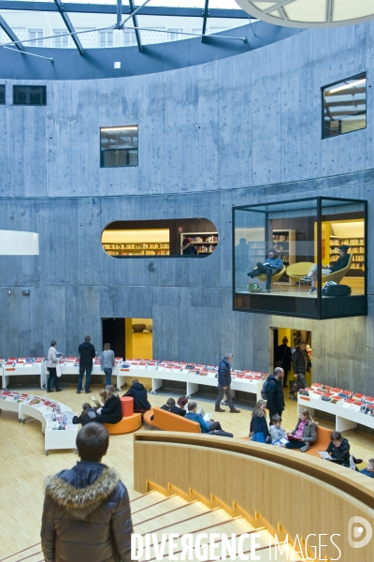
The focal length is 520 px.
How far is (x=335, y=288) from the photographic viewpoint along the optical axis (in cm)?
1038

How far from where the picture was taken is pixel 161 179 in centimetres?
1466

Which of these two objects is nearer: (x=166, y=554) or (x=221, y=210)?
(x=166, y=554)

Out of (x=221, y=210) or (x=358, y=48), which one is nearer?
(x=358, y=48)

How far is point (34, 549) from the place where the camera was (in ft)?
19.9

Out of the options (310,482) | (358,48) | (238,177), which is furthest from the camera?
(238,177)

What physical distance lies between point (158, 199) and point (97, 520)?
12.6 metres

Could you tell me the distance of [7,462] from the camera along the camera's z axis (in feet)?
31.0

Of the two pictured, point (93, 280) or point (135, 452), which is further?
point (93, 280)

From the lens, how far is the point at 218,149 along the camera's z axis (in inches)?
544

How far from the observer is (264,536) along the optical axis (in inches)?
222

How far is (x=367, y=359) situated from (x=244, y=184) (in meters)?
5.39

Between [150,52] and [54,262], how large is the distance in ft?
22.4

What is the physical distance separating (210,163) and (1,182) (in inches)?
246

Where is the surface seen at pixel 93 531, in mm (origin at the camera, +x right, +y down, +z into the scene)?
(-478, 1286, 2654)

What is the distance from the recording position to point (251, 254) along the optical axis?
37.7 feet

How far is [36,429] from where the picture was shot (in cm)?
1129

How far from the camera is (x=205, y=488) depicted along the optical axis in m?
6.86

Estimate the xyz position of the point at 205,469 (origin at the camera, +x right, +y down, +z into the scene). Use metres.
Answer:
(0.24, 2.49, 6.84)

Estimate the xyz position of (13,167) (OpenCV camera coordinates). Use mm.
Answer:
(-5117, -3351, 15234)

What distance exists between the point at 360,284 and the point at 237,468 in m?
5.88

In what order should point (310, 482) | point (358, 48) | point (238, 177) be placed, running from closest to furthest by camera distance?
point (310, 482), point (358, 48), point (238, 177)

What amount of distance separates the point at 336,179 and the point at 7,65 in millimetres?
10465
